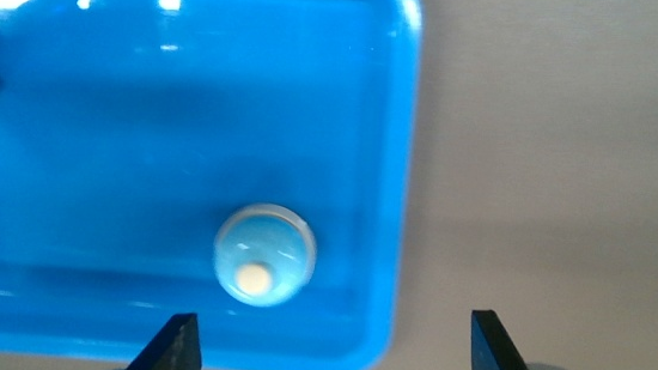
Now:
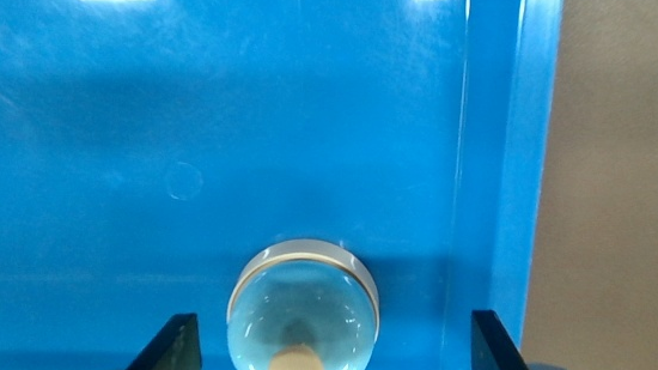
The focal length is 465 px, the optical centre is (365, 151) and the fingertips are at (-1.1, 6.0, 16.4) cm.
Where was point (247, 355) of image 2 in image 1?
[225, 270]
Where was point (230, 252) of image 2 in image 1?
[218, 208]
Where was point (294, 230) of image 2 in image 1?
[262, 196]
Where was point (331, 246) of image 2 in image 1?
[283, 208]
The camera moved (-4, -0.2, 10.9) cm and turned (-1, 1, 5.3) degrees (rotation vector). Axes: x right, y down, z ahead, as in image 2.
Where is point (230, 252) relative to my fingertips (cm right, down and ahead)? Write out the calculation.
Match in image 1: (218, 208)
Lens distortion: small
With the camera's turn undone = (218, 208) rotated by (1, -1, -5.3) degrees = (215, 214)
Shift in y = 214 - 252 = -38 px
Pixels from centre = 214 - 151 = 63 px
Depth = (focal length × move down - pixels from centre × move ahead) / shift = (465 × (-0.2) - 63 × 10.9) / (-38) = (-93 - 686.7) / (-38) = -779.7 / (-38) = 20.5 cm
Right of the camera = (x - centre x) × depth / focal length = (230 - 365) × 20.5 / 465 = -6.0 cm
Down from the camera = (y - centre y) × depth / focal length = (252 - 151) × 20.5 / 465 = 4.5 cm
From the fingertips = (right, down, depth) - fingertips = (-6.0, 4.5, 20.5) - (-1.1, 6.0, 16.4) = (-4.9, -1.5, 4.1) cm
Between the fingers? no
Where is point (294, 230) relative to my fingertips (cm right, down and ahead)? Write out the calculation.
Match in image 1: (262, 196)
Lens distortion: small
With the camera's turn undone = (262, 196) rotated by (1, -1, -5.3) degrees = (258, 198)
Shift in x = 258 - 294 = -36 px
Pixels from centre = 258 - 365 = -107 px
Depth = (focal length × move right - pixels from centre × move ahead) / shift = (465 × (-4) - (-107) × 10.9) / (-36) = (-1860 - (-1166.3)) / (-36) = -693.7 / (-36) = 19.3 cm
Right of the camera = (x - centre x) × depth / focal length = (294 - 365) × 19.3 / 465 = -2.9 cm
Down from the camera = (y - centre y) × depth / focal length = (230 - 151) × 19.3 / 465 = 3.3 cm
From the fingertips = (right, down, depth) - fingertips = (-2.9, 3.3, 19.3) - (-1.1, 6.0, 16.4) = (-1.8, -2.7, 2.9) cm
Between the fingers? no
